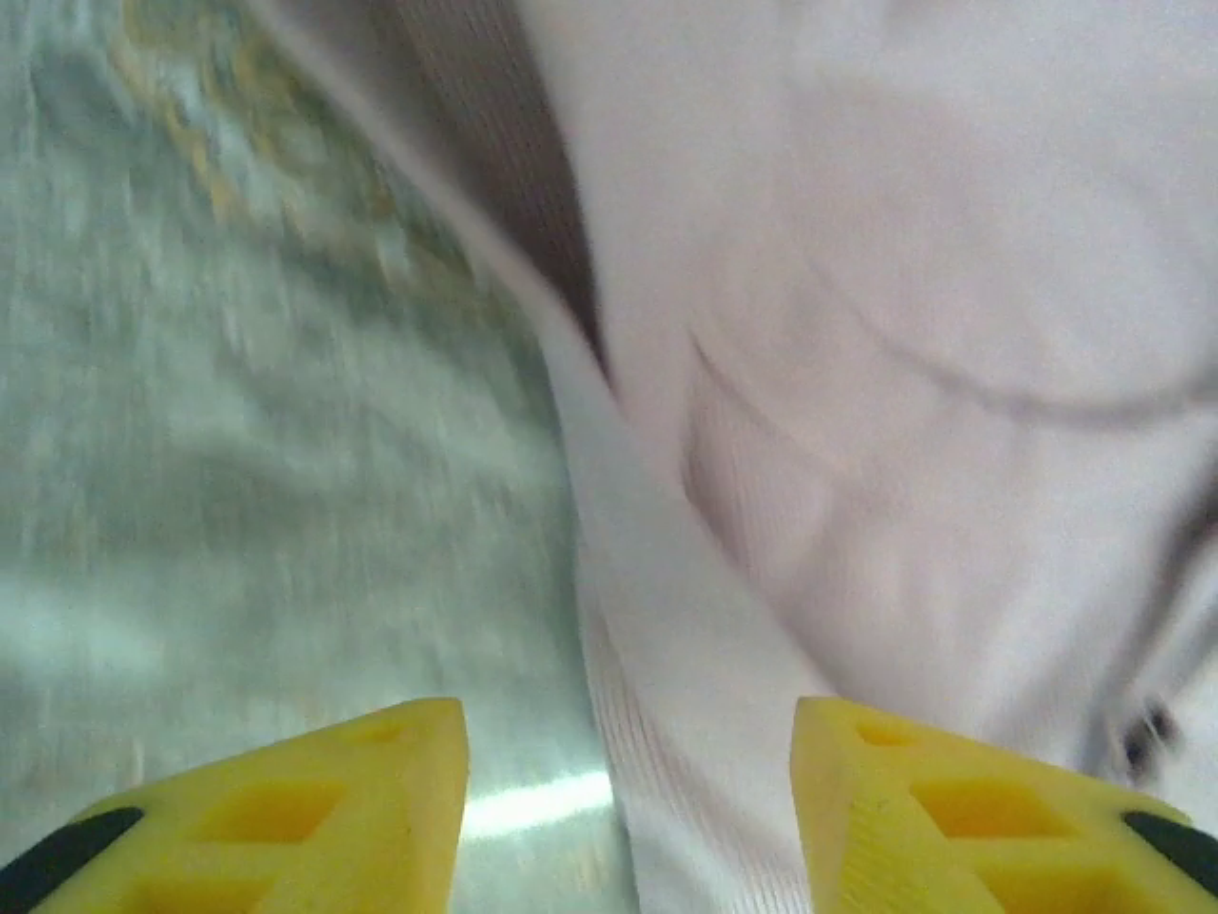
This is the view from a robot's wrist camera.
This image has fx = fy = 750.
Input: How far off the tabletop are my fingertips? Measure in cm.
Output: Roughly 3.7cm
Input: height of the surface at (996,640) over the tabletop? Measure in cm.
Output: Roughly 0.0cm
